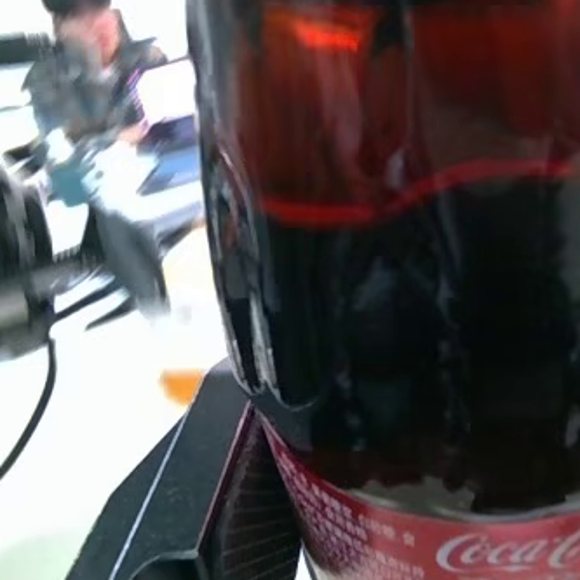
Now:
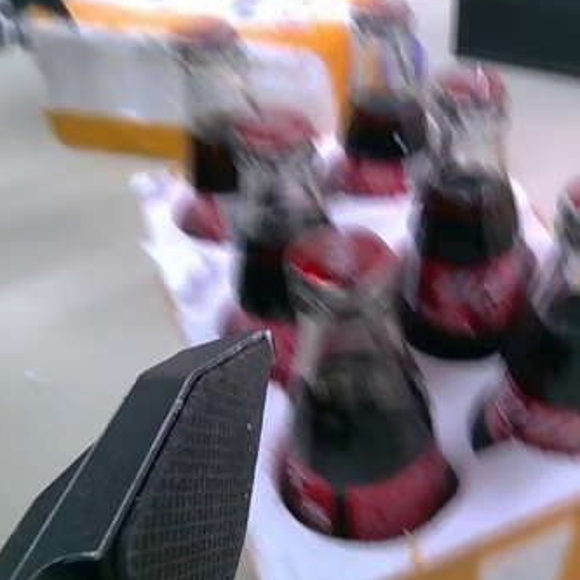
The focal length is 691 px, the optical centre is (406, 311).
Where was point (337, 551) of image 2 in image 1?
out of view
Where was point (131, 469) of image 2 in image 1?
on the gripper
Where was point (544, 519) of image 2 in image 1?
out of view
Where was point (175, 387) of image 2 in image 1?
on the gripper
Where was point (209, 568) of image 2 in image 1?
on the gripper
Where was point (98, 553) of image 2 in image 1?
on the gripper
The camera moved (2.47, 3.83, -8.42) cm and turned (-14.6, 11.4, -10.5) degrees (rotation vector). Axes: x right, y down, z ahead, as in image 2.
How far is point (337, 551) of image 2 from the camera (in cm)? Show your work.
Same point in image 1: out of view, so can't triangulate
Depth by eye ≈ 20.9 cm
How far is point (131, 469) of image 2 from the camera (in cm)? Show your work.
Same point in image 1: it moves with the camera, so can't triangulate
Depth by eye ≈ 6.3 cm
